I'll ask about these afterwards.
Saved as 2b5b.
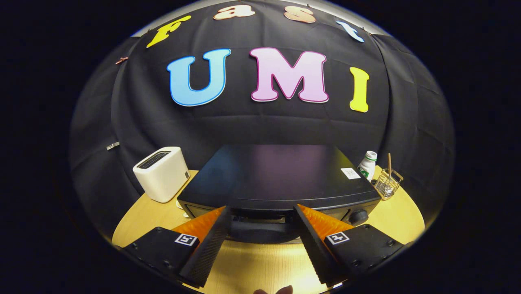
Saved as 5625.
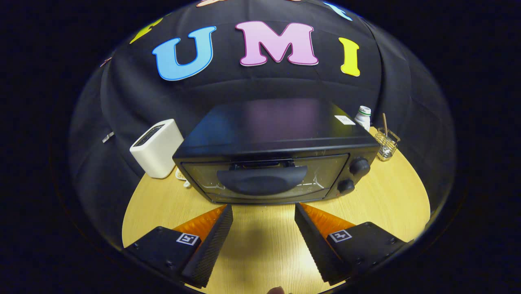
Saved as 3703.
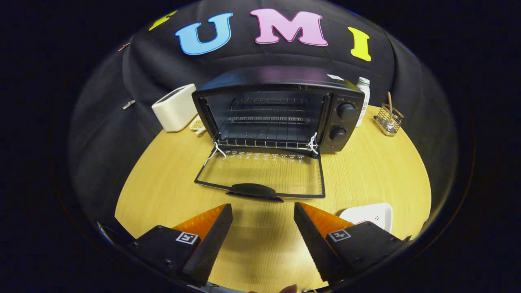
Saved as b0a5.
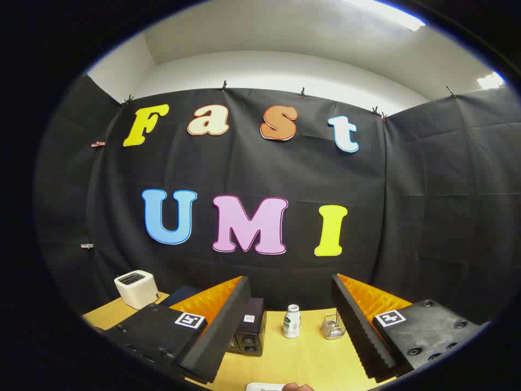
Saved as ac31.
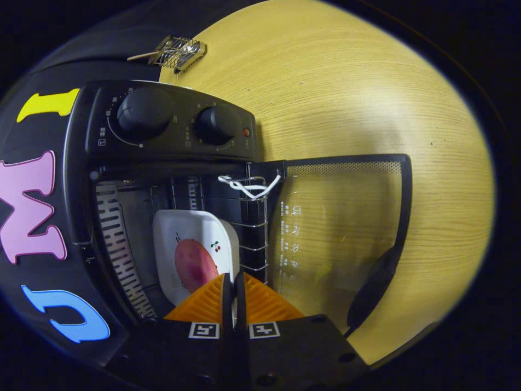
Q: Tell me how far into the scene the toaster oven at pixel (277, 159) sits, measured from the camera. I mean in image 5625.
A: 15.4 cm.
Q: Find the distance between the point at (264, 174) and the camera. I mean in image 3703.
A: 29.5 cm.
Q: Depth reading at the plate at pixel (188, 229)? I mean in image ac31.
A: 18.6 cm.
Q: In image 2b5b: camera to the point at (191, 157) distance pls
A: 64.7 cm.
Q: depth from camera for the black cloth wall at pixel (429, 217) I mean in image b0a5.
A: 57.7 cm.
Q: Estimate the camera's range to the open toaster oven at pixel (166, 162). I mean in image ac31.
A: 10.7 cm.
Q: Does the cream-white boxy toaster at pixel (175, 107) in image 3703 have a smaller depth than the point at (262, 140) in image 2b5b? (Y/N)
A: Y.
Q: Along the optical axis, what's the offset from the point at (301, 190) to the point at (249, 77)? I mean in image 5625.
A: 32.8 cm.
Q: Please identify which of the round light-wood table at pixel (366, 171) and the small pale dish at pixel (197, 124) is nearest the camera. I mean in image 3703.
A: The round light-wood table.
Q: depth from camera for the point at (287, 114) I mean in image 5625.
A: 22.4 cm.
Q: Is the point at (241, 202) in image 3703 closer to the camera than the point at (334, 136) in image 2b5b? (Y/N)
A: Y.
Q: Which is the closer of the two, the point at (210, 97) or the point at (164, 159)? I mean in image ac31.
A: The point at (164, 159).
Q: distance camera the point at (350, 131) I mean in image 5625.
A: 16.7 cm.
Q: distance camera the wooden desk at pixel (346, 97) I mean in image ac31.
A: 13.9 cm.
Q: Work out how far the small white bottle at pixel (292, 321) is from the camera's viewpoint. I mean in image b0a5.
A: 42.8 cm.
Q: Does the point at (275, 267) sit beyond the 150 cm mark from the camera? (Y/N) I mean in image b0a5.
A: N.
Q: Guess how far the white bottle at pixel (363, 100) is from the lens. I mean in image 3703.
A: 17.7 cm.
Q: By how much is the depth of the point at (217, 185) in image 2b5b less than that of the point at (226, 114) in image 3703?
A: 16.0 cm.
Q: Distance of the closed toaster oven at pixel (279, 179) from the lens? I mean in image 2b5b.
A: 20.3 cm.
